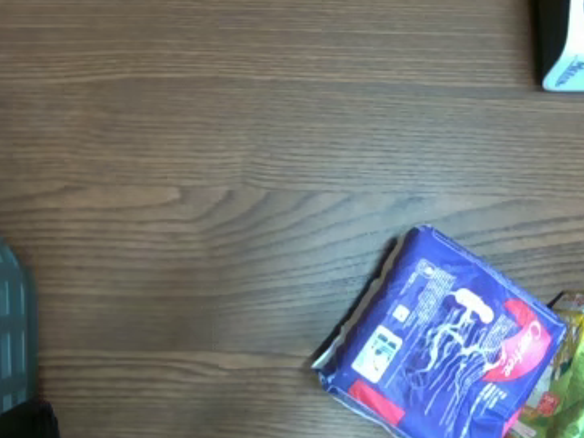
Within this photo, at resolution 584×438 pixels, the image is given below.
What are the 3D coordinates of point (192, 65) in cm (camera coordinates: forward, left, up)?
(42.6, 7.8, 12.1)

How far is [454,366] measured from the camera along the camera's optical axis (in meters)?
0.33

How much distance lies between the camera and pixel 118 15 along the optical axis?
43.3 cm

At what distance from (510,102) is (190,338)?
31.6cm

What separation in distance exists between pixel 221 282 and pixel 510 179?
0.796 ft

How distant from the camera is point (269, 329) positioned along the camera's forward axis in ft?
1.29

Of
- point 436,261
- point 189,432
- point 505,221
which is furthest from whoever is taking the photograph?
point 505,221

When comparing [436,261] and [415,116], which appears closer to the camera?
[436,261]

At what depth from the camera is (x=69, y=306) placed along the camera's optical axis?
15.58 inches

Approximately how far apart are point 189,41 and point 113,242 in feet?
0.56

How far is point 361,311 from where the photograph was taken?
0.37m

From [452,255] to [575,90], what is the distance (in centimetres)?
19.4

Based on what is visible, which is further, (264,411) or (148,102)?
(148,102)

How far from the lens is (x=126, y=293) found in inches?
15.62

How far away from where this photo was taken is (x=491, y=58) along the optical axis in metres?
0.43

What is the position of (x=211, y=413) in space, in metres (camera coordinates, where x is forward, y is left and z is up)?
(0.382, 0.059, -0.143)

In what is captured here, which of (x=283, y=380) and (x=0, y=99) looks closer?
(x=283, y=380)

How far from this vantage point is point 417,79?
16.71 inches

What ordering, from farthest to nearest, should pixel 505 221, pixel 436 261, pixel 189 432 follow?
pixel 505 221 → pixel 189 432 → pixel 436 261

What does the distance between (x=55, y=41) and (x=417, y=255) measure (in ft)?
1.07

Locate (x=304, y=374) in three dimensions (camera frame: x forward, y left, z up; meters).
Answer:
(0.386, -0.010, -0.116)

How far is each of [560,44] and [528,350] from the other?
22.5 centimetres

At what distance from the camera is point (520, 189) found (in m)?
0.41
